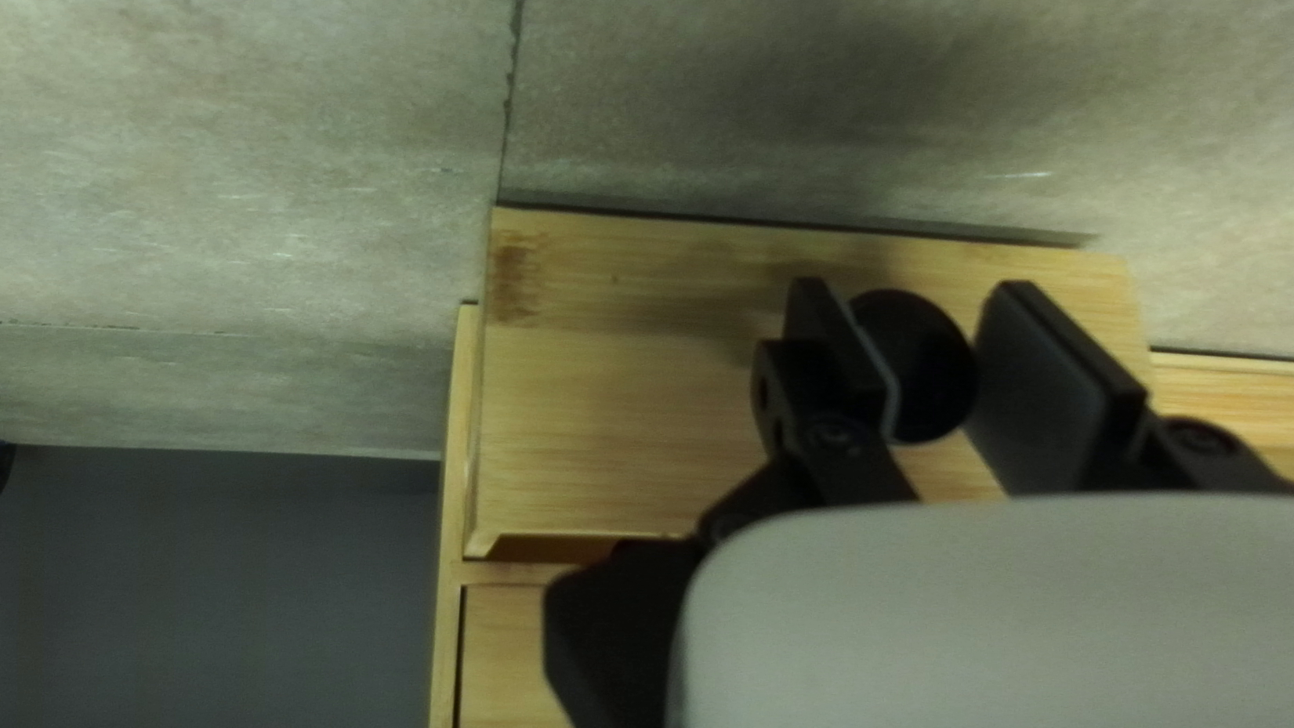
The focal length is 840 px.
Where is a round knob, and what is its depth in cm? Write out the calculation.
Pixel: (926, 381)
Opposite edges: (897, 289), (944, 435)
Size in the image = √((944 - 897)² + (435 - 289)²) = 153 px
Real size ≈ 2.9 cm
Depth = focal length · real size / size in the image = 840 · 2.9 / 153 = 15.9 cm
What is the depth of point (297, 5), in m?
0.132
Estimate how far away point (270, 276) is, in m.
0.251
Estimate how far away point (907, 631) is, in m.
0.069
